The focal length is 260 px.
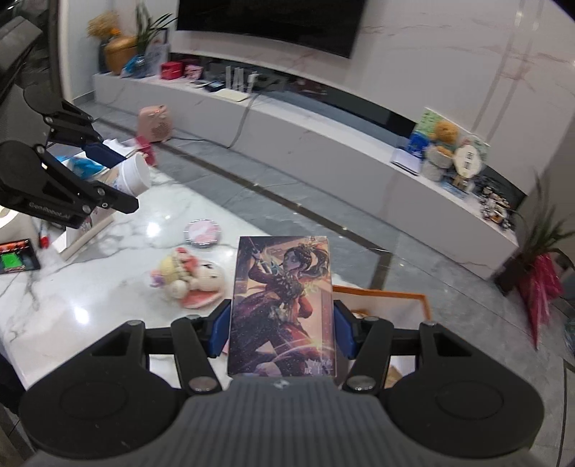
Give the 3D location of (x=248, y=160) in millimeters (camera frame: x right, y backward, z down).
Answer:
(-202, -1508, -478)

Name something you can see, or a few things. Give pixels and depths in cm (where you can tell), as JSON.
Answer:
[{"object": "round pink tin", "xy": [203, 232], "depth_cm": 54.1}, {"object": "low TV bench", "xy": [323, 144], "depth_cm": 125.8}, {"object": "illustrated box", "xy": [284, 305], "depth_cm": 13.1}, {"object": "plush doll", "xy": [191, 277], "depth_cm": 42.0}, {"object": "white long box", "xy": [84, 234]}, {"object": "dark tray", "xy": [18, 257]}]

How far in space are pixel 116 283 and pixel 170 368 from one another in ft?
0.643

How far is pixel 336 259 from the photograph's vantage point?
1.123m

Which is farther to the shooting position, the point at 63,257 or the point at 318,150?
the point at 318,150

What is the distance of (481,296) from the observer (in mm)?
1128

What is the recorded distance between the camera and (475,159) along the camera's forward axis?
104.9cm

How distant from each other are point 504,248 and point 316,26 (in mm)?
1463

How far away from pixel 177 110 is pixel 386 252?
1.539 m

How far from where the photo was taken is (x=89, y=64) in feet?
5.353

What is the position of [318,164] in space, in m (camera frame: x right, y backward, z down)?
(0.181, -1.344, -0.407)

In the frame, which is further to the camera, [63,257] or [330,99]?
[330,99]

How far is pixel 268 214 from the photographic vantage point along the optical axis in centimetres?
123.0

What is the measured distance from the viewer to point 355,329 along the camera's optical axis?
0.336 ft

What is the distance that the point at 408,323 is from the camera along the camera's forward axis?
1.400 feet

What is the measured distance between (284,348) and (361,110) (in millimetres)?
1520

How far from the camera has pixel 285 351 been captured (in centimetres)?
11.9

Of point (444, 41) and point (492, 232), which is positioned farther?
point (492, 232)
